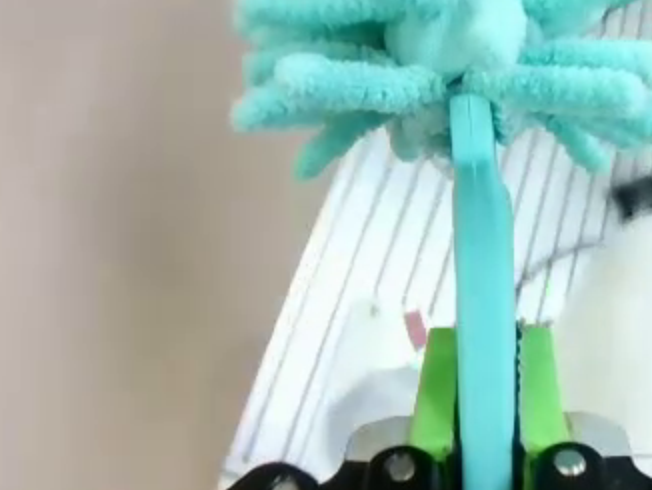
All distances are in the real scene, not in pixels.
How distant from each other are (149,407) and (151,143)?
6.81 inches

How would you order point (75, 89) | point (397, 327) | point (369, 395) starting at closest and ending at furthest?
point (75, 89)
point (369, 395)
point (397, 327)

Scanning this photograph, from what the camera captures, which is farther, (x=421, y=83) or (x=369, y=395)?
(x=369, y=395)

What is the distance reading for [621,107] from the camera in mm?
106

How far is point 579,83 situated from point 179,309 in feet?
1.27

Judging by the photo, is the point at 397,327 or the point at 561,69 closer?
the point at 561,69

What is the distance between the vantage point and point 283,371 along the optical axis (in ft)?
2.06

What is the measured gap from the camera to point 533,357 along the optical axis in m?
0.13

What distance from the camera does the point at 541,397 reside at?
11.8 centimetres

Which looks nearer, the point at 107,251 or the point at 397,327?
the point at 107,251

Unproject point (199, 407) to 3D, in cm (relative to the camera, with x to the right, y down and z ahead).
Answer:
(-8.2, 10.4, 45.4)

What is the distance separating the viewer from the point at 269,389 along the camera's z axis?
62.0 cm

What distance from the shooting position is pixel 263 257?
491 mm

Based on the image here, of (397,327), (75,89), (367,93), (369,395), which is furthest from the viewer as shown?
(397,327)

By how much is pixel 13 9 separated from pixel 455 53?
45.2cm

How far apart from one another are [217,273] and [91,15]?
0.20m

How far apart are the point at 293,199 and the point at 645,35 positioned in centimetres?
65.6

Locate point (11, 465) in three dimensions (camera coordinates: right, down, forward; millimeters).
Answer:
(-194, 135, 403)

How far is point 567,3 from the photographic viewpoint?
10.6 centimetres

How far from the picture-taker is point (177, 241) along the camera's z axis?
472mm

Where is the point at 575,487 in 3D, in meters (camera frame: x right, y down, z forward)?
(0.034, 0.035, 0.095)

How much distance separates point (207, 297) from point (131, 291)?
5.0 cm

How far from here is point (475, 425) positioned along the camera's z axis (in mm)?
114
